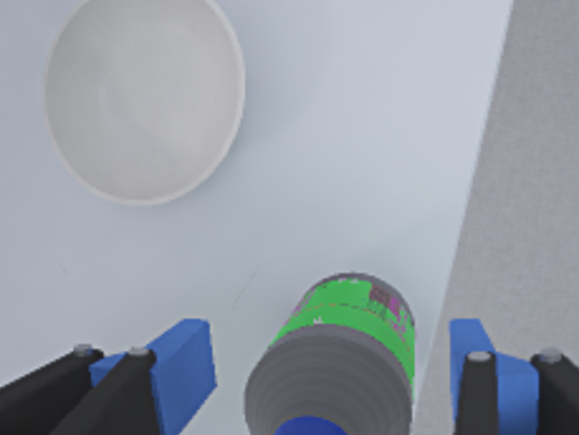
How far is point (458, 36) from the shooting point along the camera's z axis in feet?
0.970

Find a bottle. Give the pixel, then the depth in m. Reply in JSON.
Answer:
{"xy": [337, 380], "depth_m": 0.214}

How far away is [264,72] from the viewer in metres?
0.320

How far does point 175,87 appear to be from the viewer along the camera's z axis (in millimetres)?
327

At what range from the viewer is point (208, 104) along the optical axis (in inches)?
12.78

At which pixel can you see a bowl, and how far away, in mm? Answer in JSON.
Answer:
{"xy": [142, 89], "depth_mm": 332}
